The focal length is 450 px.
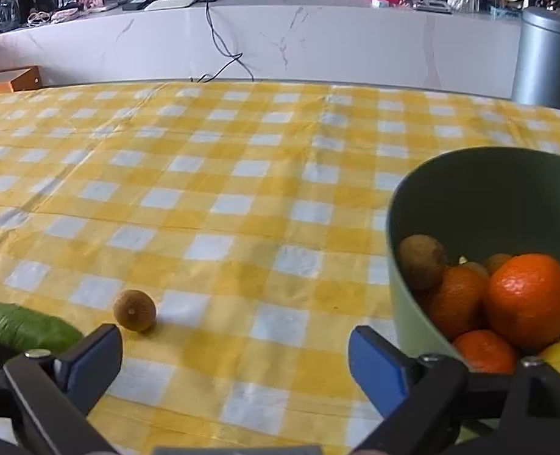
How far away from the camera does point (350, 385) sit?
0.227 metres

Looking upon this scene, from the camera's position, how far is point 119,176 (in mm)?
401

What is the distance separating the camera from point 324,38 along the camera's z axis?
5.286 ft

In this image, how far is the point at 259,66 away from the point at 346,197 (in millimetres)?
1489

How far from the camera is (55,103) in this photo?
1.883 feet

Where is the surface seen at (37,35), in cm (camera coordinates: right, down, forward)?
(-109.6, -88.9, 175.4)

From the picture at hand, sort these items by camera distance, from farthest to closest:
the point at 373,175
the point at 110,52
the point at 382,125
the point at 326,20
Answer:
the point at 110,52 > the point at 326,20 > the point at 382,125 > the point at 373,175

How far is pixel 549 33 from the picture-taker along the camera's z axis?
1217mm

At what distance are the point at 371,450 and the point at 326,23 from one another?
1.717 meters

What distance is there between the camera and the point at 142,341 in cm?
25.3

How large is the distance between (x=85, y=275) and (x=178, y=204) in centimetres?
9.9

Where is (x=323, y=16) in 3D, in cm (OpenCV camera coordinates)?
(17.5, -77.8, 156.6)

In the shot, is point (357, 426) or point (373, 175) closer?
point (357, 426)

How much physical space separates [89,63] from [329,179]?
180.1 cm

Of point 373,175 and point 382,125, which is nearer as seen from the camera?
point 373,175

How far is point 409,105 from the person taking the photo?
0.514 m

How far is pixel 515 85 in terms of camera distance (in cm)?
146.2
